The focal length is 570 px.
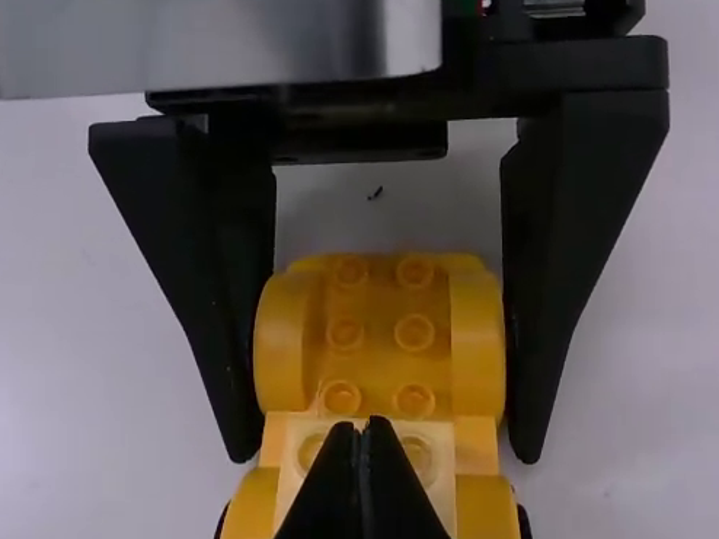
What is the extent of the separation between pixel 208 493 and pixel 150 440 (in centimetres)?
2.2

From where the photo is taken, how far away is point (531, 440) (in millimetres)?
129

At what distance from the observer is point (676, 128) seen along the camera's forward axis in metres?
0.176

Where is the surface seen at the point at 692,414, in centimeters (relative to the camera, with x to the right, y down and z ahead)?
(7.9, 3.4, 13.6)

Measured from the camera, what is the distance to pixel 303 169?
18.7 centimetres

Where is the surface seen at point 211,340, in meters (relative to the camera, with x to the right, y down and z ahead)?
(-0.031, 0.015, 0.120)

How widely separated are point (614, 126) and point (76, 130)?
19.1 centimetres

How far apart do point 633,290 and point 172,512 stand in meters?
0.131

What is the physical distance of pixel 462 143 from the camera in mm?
184

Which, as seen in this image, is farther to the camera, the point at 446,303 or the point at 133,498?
the point at 133,498

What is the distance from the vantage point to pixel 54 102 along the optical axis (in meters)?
0.220

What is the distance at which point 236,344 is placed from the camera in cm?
12.2

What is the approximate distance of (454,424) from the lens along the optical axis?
115 millimetres

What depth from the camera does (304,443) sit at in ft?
0.372

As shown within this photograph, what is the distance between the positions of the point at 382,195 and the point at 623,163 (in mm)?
90

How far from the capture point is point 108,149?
0.338 feet

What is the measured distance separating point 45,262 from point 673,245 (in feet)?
0.622

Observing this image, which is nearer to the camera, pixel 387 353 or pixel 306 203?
pixel 387 353

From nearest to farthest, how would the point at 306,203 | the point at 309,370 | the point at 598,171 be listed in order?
1. the point at 598,171
2. the point at 309,370
3. the point at 306,203

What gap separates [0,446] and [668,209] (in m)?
0.197

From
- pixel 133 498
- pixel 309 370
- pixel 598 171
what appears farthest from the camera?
pixel 133 498

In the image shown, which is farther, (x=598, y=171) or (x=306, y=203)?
(x=306, y=203)

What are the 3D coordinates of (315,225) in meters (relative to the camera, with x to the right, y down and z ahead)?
(-0.014, -0.014, 0.177)
